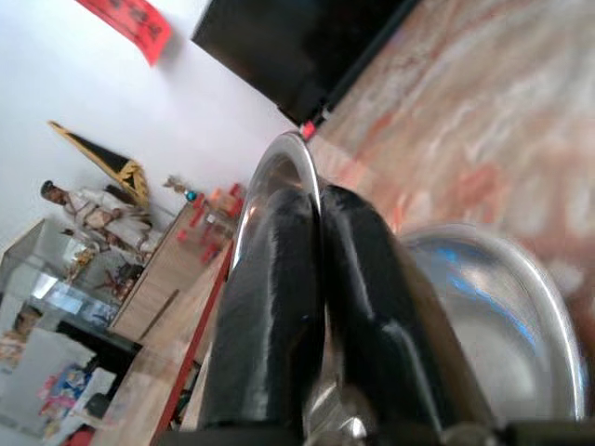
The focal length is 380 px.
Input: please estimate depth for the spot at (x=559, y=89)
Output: approximately 26.2 cm
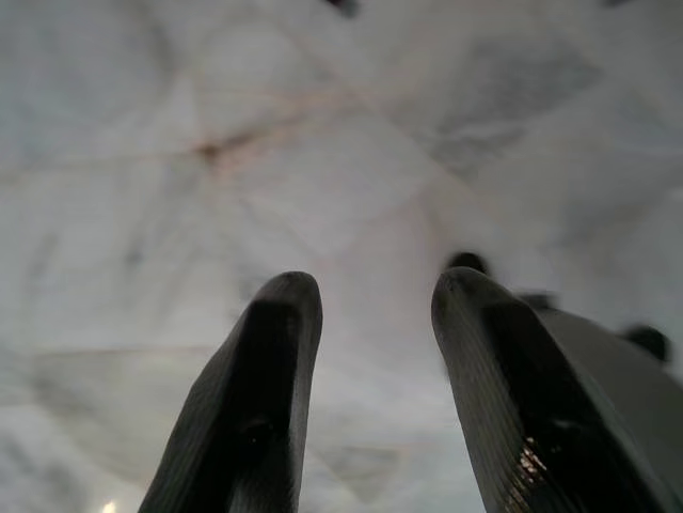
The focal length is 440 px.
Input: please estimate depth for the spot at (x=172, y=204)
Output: approximately 73.1 cm
